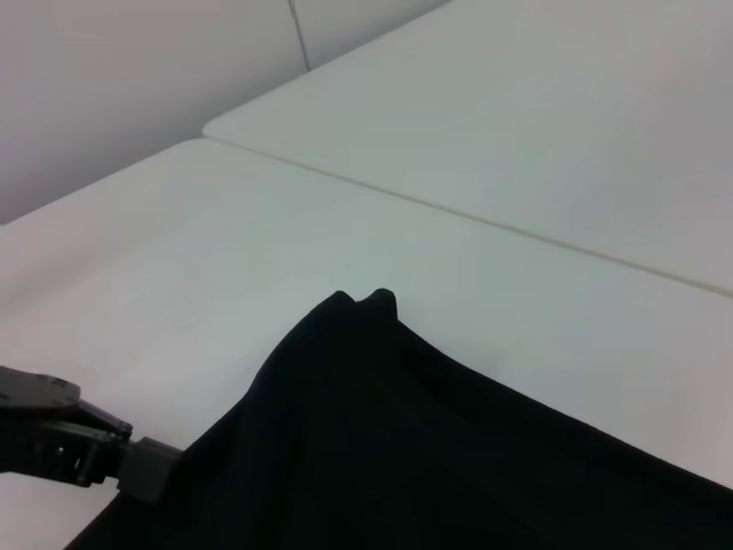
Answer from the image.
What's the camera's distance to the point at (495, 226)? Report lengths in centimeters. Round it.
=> About 46 cm.
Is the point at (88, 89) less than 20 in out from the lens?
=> no
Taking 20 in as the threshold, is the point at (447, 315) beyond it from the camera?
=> no
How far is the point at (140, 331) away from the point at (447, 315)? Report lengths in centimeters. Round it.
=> About 19 cm, straight-line.
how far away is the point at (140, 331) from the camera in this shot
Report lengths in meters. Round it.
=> About 0.44 m.
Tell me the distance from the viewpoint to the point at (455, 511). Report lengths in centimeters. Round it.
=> About 28 cm from the camera.
